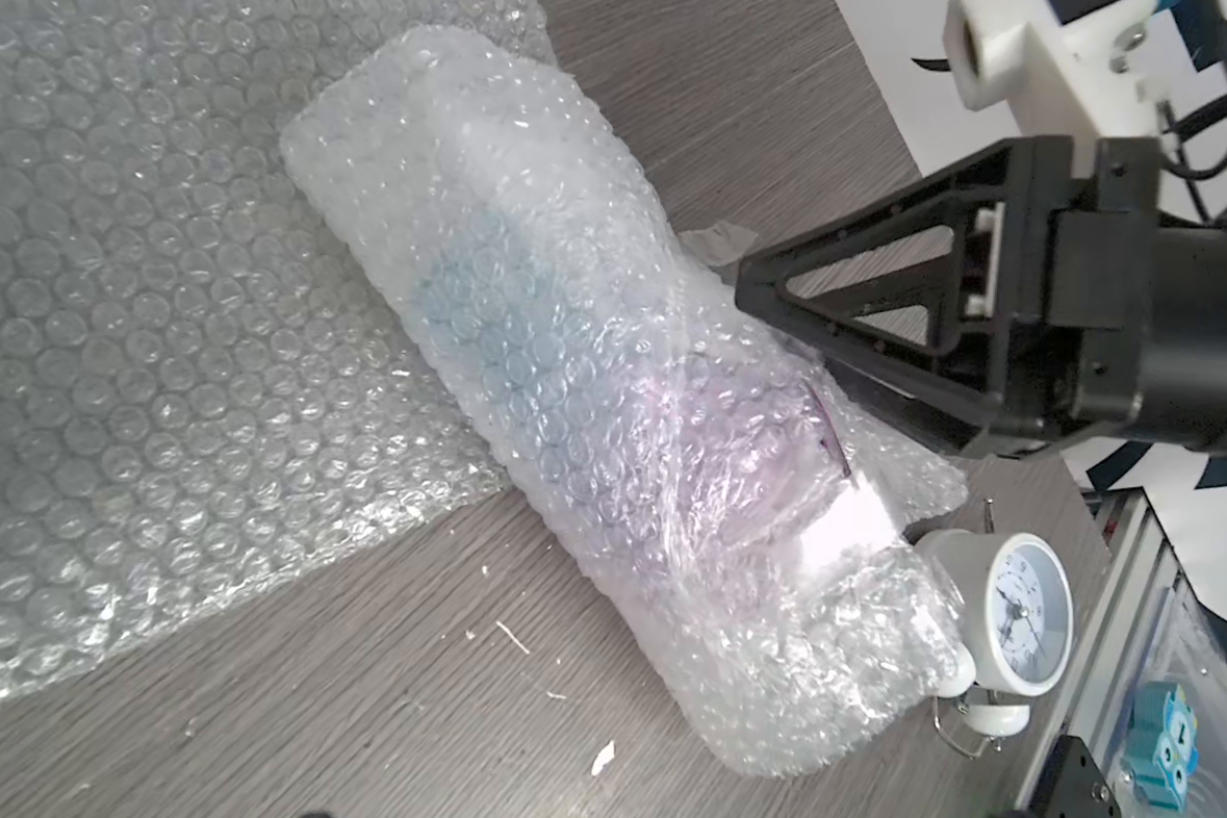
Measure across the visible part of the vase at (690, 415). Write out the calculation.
Actual size ≈ 23.3 cm
Edges: (409, 32), (907, 710)
Size in the image = √((907 − 409)² + (710 − 32)²) = 841 px
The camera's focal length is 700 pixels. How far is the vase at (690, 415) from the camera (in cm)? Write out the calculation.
Distance = focal length × actual size / size in the image = 700 × 23.3 / 841 = 19.4 cm
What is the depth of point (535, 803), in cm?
24.4
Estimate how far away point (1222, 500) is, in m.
0.51
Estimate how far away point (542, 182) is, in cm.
20.0
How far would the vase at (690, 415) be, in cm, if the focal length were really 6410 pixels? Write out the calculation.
Distance = focal length × actual size / size in the image = 6410 × 23.3 / 841 = 177.6 cm
